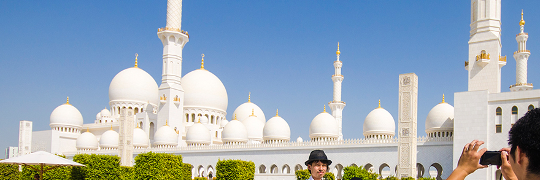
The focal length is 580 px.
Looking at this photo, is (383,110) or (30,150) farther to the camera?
(30,150)

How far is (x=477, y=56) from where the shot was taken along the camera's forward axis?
2882cm

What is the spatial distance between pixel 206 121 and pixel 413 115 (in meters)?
23.0

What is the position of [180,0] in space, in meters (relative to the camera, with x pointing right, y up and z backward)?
(-6.48, 6.49, -42.64)

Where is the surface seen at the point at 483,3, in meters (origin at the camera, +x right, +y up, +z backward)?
(11.02, 4.45, -28.75)

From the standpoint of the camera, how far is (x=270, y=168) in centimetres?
3845

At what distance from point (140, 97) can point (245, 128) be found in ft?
32.5

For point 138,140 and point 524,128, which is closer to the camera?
point 524,128

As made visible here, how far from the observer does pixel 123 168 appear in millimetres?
21141

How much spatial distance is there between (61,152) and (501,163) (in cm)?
5255

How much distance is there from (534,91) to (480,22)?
177 inches

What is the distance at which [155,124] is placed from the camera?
46760mm

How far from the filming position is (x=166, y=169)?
18213 millimetres

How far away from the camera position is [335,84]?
41342 mm

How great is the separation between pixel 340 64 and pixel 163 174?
2476 cm

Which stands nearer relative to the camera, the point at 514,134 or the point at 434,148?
the point at 514,134

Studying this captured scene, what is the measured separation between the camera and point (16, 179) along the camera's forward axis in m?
24.2

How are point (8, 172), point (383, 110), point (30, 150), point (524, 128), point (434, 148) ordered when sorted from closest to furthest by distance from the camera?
point (524, 128)
point (8, 172)
point (434, 148)
point (383, 110)
point (30, 150)

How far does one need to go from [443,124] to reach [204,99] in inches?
889

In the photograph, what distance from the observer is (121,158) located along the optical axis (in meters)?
41.7

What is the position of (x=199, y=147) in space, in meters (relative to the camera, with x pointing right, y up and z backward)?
(-4.92, -4.08, -41.86)

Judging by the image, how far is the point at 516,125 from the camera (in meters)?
2.52

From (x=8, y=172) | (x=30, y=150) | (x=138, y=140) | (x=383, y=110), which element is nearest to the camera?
(x=8, y=172)
